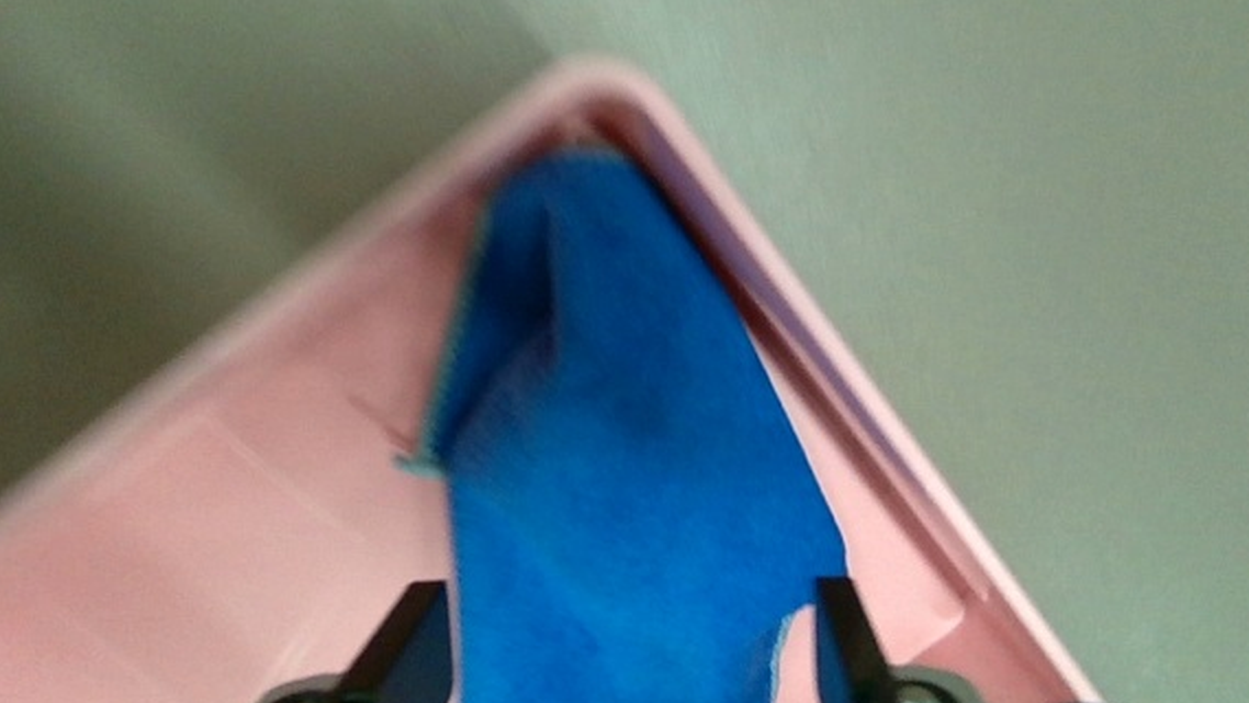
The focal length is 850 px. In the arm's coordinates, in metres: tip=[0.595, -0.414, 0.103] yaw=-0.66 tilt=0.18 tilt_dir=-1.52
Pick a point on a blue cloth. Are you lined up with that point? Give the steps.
Blue cloth: at (644, 523)
Where the gripper would land: (616, 453)
Gap right in the picture ≈ 0.008 m
Gap up in the picture ≈ -0.022 m
Picture right, in the arm's axes = (cos(yaw), sin(yaw)) = (cos(-0.66), sin(-0.66)) = (0.790, -0.613)
Picture up, in the arm's axes = (-sin(yaw), cos(yaw)) = (0.613, 0.790)
Move = gap right * picture right + gap up * picture up = 0.008 * (0.790, -0.613) + (-0.022) * (0.613, 0.790) = (-0.007, -0.022) m
Target = tip + move = (0.595, -0.414) + (-0.007, -0.022) = (0.588, -0.436) m
Distance to move = sqrt((-0.007)^2 + (-0.022)^2) = 0.023 m
Lined up (within 0.02 m)? 0.023 >= 0.02, so no
